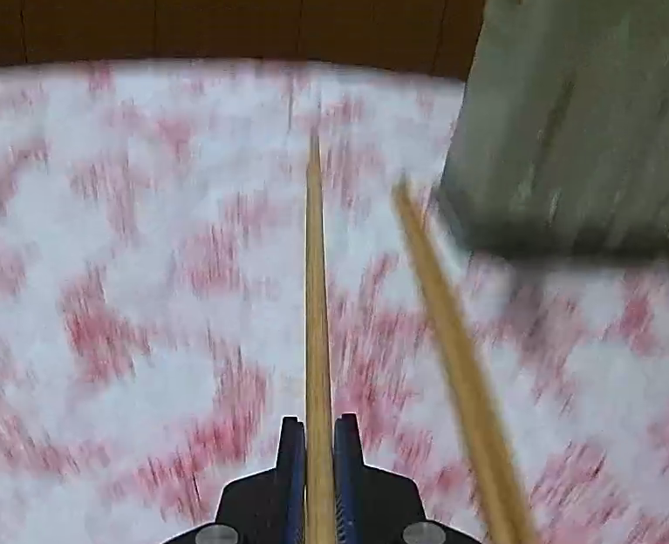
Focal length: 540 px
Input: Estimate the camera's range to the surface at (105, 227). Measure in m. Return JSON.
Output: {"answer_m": 0.222}
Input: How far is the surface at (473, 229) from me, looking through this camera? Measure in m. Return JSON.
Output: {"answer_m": 0.237}
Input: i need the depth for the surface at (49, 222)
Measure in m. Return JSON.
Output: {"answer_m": 0.219}
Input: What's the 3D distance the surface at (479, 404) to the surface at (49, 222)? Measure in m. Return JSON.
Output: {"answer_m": 0.197}
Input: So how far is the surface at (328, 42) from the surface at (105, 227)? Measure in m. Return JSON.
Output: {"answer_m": 1.288}
